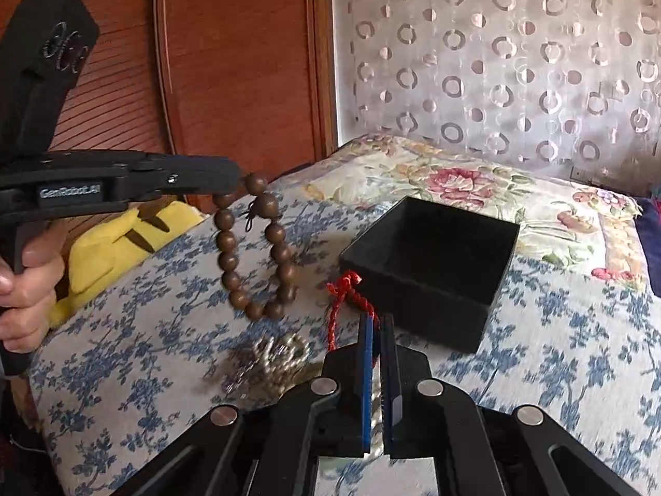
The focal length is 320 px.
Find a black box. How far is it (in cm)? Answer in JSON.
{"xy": [430, 263], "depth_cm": 32.8}
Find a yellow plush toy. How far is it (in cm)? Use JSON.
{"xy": [117, 244], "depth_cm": 51.0}
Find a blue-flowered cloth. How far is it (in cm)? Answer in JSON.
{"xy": [617, 364], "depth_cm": 20.6}
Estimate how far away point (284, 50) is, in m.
1.046
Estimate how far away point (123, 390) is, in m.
0.195
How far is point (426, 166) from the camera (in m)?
1.317
